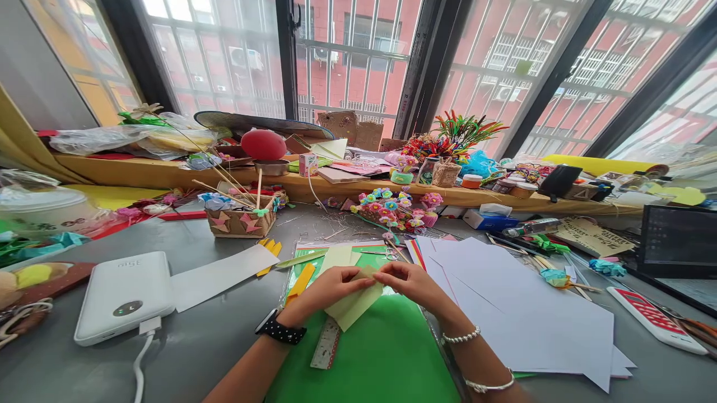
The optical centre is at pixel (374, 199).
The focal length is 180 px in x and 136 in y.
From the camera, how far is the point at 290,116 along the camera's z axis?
997mm

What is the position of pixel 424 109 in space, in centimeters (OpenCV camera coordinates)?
(28.3, -67.2, 99.8)

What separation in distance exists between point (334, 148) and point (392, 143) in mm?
311

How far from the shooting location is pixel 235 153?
619 mm

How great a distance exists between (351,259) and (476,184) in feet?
1.806

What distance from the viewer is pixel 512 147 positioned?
116.9 centimetres

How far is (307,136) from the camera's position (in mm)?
922

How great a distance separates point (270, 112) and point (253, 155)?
31.05 inches

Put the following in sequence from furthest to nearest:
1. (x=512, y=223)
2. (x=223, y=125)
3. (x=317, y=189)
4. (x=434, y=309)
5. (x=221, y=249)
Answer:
(x=223, y=125), (x=512, y=223), (x=317, y=189), (x=221, y=249), (x=434, y=309)

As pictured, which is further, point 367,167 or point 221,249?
point 367,167

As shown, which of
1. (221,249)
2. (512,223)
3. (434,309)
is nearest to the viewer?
(434,309)

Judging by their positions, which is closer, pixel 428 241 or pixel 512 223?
pixel 428 241

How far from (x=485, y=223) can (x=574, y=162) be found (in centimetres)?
106.8

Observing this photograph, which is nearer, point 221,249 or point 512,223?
point 221,249

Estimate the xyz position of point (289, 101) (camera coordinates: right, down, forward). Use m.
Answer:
(-0.456, -0.701, 0.957)

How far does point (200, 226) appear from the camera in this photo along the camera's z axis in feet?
1.388

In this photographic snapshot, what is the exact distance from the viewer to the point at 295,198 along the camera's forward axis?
0.636 meters

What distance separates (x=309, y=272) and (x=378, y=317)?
15.3cm

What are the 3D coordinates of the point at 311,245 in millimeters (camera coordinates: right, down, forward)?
(-145, 143, 410)

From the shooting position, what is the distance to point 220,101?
1.038 metres

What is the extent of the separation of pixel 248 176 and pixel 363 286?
521 millimetres

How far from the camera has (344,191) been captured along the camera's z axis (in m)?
0.576

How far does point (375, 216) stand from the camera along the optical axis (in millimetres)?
538
